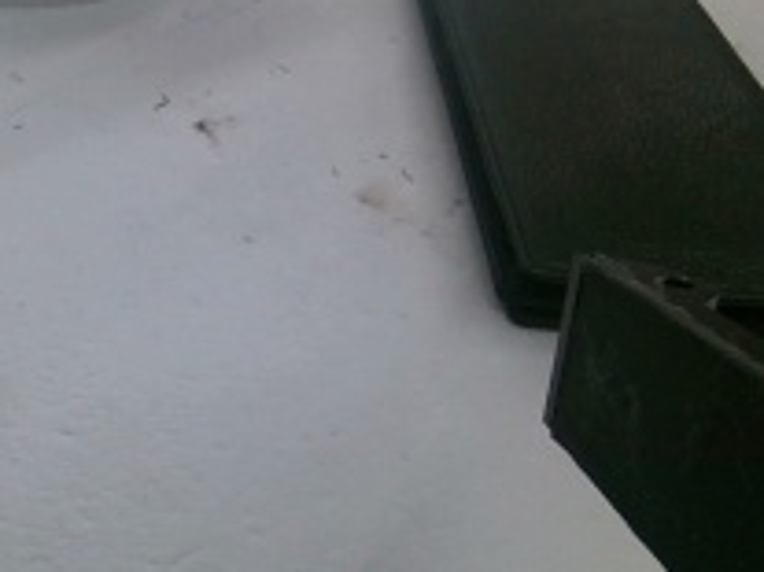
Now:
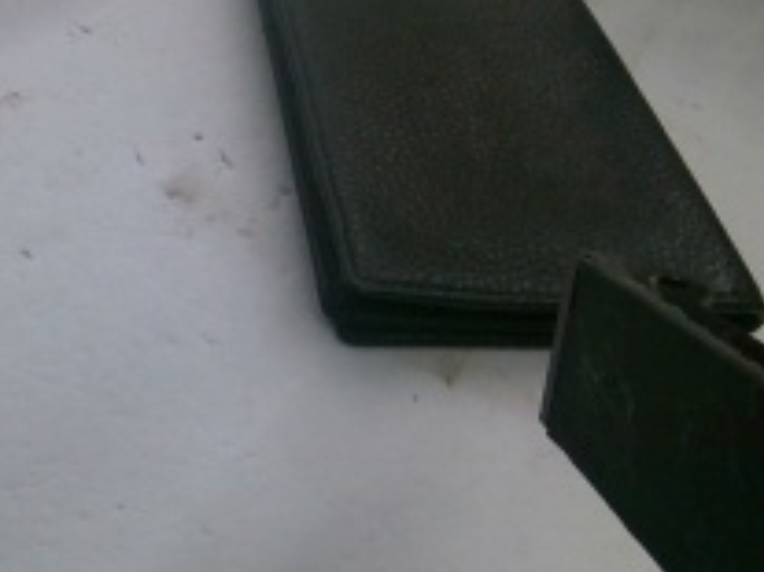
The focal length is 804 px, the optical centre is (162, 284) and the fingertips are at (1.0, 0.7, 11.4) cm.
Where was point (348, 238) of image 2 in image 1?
[522, 234]
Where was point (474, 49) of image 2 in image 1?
[630, 88]
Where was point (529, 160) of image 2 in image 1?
[683, 180]
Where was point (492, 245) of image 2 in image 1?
[650, 246]
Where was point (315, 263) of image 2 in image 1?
[489, 257]
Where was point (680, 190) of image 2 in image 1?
out of view
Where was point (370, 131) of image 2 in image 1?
[537, 149]
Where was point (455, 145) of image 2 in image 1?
[614, 164]
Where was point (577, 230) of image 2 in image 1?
[729, 240]
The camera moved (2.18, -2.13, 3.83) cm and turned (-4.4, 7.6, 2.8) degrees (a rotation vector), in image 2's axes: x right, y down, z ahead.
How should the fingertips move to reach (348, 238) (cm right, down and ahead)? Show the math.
Match in image 1: (522, 234)
Lens distortion: small
Without the rotation = (522, 234) rotated by (4.4, -7.6, -2.8) degrees = (399, 161)
Disparity in y = 161 - 238 = -77 px
Pixels from centre = 161 - 284 = -123 px
Depth = (focal length · move down - pixels from centre · move ahead) / disparity = (804 · (-2.13) - (-123) · 3.83) / (-77) = (-1712.52 - (-471.09)) / (-77) = -1241.43 / (-77) = 16.1 cm
Right of the camera = (x - centre x) · depth / focal length = (348 - 162) · 16.1 / 804 = 3.7 cm
Down from the camera = (y - centre y) · depth / focal length = (238 - 284) · 16.1 / 804 = -0.9 cm
Offset = (right, down, depth) - fingertips = (3.7, -0.9, 16.1) - (1.0, 0.7, 11.4) = (2.7, -1.6, 4.7) cm
Is that point where the fingertips would close? no
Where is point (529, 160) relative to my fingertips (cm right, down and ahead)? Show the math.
Match in image 1: (683, 180)
Lens distortion: small
Without the rotation = (683, 180) rotated by (4.4, -7.6, -2.8) degrees = (542, 105)
Disparity in y = 105 - 160 = -55 px
Pixels from centre = 105 - 284 = -179 px
Depth = (focal length · move down - pixels from centre · move ahead) / disparity = (804 · (-2.13) - (-179) · 3.83) / (-55) = (-1712.52 - (-685.57)) / (-55) = -1026.95 / (-55) = 18.7 cm
Right of the camera = (x - centre x) · depth / focal length = (529 - 162) · 18.7 / 804 = 8.5 cm
Down from the camera = (y - centre y) · depth / focal length = (160 - 284) · 18.7 / 804 = -2.9 cm
Offset = (right, down, depth) - fingertips = (8.5, -2.9, 18.7) - (1.0, 0.7, 11.4) = (7.5, -3.6, 7.3) cm
Is that point where the fingertips would close? no
